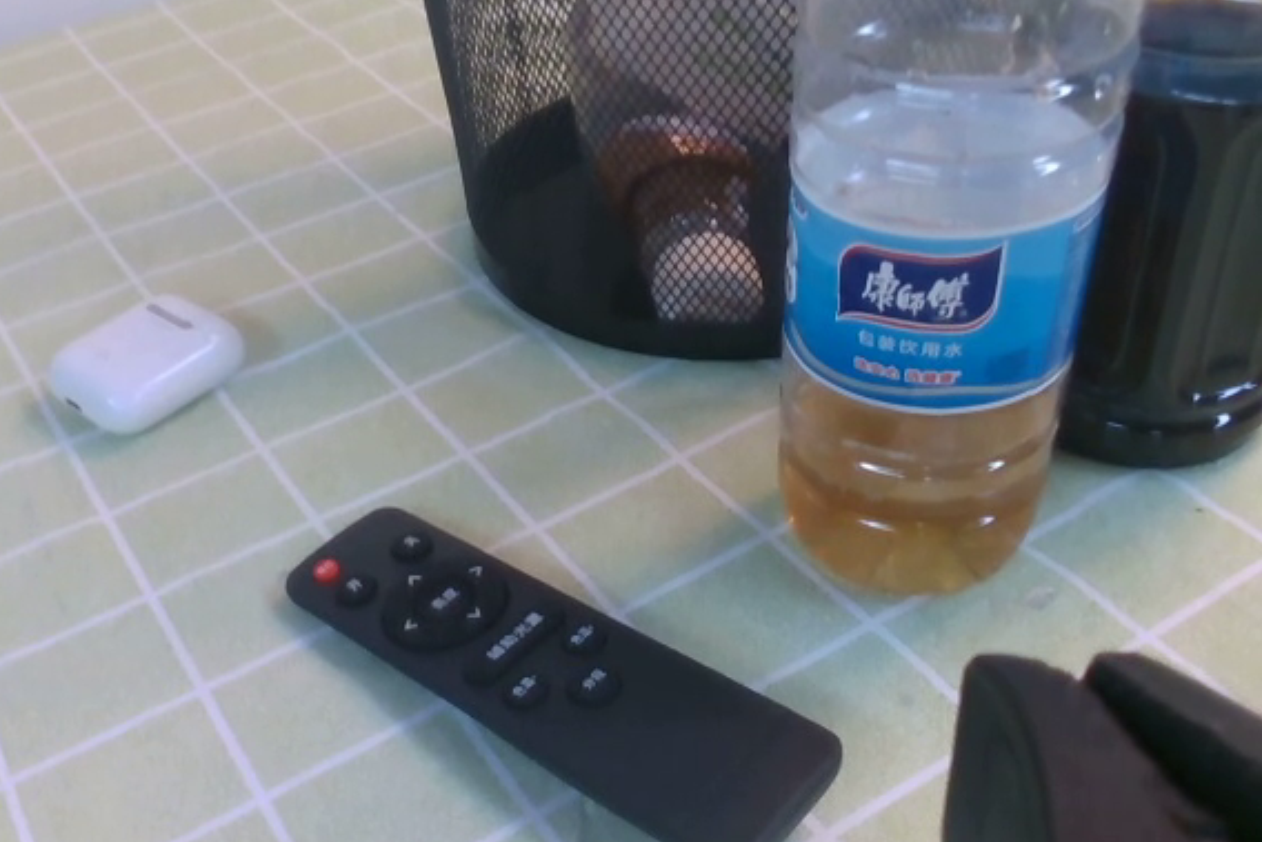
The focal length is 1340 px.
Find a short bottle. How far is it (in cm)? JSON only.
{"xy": [965, 52], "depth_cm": 24.5}
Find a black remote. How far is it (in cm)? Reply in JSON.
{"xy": [703, 763], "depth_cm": 28.0}
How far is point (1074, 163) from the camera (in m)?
0.257
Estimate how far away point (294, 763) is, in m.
0.314
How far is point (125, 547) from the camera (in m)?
0.379
